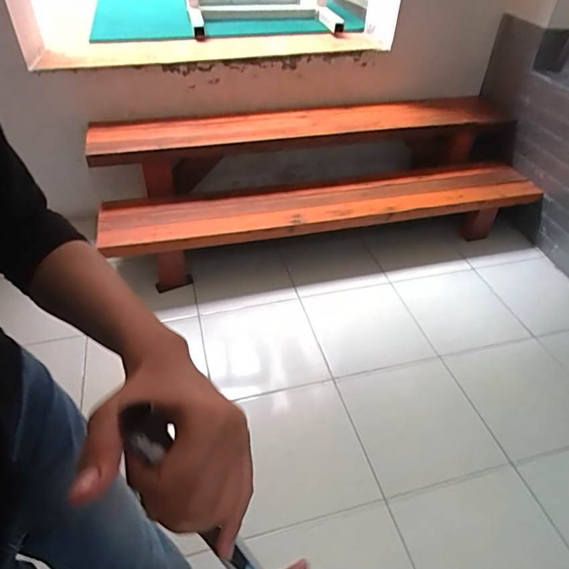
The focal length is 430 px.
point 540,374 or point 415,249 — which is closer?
point 540,374

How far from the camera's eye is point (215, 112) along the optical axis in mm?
1855

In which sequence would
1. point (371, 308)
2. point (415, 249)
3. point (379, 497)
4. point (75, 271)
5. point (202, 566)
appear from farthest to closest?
point (415, 249) → point (371, 308) → point (379, 497) → point (202, 566) → point (75, 271)

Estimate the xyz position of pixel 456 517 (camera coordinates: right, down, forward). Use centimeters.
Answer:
(45.0, 60.7, 113.1)

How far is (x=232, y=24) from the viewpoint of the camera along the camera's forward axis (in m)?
1.973

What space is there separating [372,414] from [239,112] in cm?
133.9

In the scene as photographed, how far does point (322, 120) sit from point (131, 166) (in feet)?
2.679

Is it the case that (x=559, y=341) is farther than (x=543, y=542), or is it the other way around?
(x=559, y=341)

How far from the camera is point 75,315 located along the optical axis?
348 millimetres

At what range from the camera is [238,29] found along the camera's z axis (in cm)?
198.8

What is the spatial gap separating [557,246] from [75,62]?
205.3 centimetres

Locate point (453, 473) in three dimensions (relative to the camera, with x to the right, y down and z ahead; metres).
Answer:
(0.469, 0.525, 1.204)

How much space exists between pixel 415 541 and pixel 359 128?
1452 mm

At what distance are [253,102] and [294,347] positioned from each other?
106.9cm

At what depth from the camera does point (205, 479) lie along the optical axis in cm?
21.6

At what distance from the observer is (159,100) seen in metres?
1.797

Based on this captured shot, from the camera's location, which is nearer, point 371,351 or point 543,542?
point 543,542

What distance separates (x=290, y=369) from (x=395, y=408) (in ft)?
1.226

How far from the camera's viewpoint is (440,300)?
171.6cm

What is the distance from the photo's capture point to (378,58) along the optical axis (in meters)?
1.914

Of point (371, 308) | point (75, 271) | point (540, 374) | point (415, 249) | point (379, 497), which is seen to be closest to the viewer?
point (75, 271)

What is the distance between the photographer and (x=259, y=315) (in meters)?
1.692

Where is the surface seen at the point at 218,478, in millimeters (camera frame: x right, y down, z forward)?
(-34, 100, 223)
